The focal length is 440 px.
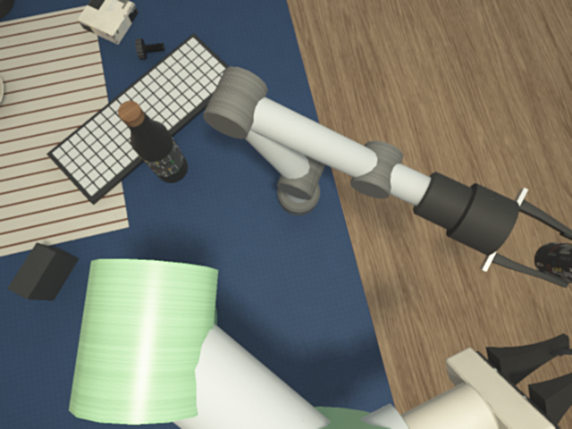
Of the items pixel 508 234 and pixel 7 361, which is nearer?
pixel 508 234

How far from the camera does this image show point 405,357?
1.522 meters

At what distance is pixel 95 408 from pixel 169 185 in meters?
0.559

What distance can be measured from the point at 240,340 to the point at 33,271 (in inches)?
13.56

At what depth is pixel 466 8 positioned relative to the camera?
1.834 meters

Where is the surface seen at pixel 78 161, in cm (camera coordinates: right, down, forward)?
(-37.3, -9.6, 78.4)

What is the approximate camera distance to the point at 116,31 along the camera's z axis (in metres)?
0.832

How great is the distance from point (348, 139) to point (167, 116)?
0.389 meters

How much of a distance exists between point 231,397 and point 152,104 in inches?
25.25

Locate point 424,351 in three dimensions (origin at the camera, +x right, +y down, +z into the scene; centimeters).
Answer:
(48.7, 48.1, 152.8)

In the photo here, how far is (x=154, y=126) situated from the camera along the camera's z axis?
63.3cm

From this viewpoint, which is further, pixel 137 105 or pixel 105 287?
pixel 137 105

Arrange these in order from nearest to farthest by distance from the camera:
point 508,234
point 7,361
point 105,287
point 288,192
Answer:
1. point 105,287
2. point 508,234
3. point 288,192
4. point 7,361

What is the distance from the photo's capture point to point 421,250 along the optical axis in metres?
1.606

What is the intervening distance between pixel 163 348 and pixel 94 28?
0.762 m

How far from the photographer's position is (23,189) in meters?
0.788

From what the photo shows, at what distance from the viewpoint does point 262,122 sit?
51.4 cm

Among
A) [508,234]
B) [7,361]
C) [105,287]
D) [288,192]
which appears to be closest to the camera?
[105,287]

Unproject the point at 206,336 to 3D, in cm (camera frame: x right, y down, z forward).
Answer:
(-5.7, 8.7, 31.2)

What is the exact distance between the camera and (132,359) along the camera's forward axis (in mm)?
276

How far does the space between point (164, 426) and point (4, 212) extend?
46.8 cm

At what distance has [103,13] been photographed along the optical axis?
0.836 meters

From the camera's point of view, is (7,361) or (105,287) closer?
(105,287)
